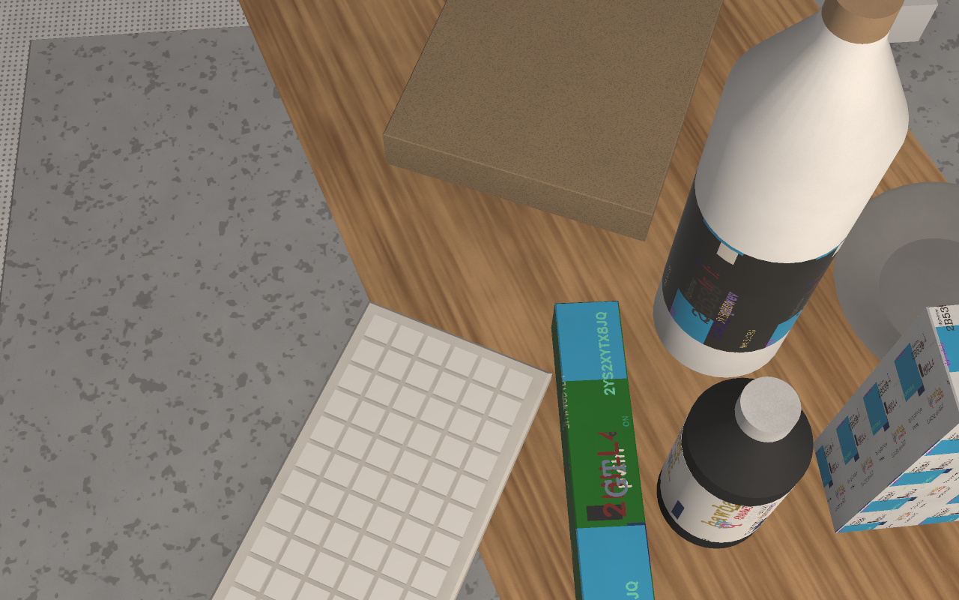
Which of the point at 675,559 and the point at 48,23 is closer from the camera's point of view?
the point at 675,559

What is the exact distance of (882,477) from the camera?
592 mm

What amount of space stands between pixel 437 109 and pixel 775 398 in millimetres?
334

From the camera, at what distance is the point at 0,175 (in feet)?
5.757

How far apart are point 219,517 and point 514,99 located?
1.122 ft

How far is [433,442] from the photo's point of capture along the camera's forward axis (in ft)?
2.227

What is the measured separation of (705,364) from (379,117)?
0.297 meters

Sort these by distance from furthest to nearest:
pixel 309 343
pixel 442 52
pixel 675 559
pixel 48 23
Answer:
pixel 48 23 → pixel 442 52 → pixel 309 343 → pixel 675 559

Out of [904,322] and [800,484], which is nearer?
[800,484]

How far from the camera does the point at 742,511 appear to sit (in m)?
0.595

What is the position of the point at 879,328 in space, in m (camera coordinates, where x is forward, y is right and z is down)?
(0.723, 0.262, 0.018)

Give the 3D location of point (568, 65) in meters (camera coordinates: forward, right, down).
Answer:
(0.785, 0.063, -0.166)

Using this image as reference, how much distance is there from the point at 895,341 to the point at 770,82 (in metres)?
0.287

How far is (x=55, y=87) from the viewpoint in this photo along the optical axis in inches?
32.25

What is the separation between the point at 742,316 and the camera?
638 millimetres

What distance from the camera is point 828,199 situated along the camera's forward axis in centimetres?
52.4

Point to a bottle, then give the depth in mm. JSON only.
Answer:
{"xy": [734, 460], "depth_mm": 566}

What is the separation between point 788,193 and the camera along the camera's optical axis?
1.717 ft
